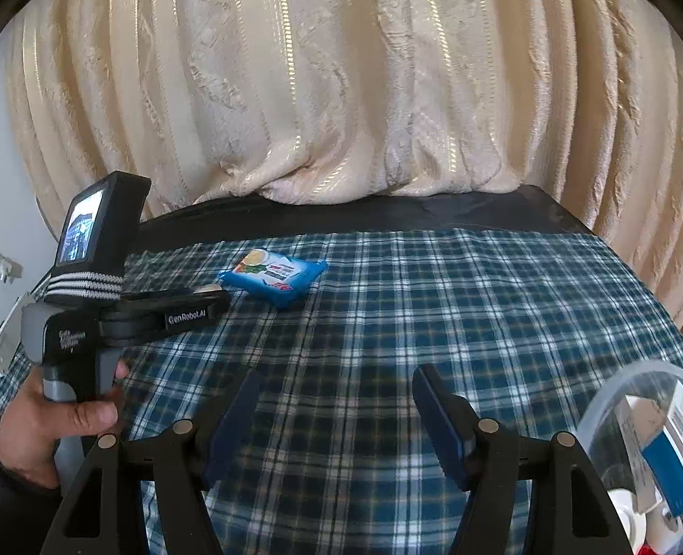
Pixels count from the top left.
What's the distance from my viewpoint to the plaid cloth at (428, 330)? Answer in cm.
20.7 cm
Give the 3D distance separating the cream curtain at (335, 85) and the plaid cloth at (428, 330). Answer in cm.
37.2 cm
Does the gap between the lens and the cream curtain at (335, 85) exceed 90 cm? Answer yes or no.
no
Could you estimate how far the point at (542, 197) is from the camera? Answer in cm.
40.0 cm
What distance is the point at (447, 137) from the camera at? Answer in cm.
37.4 cm
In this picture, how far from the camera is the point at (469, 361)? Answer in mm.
179 mm
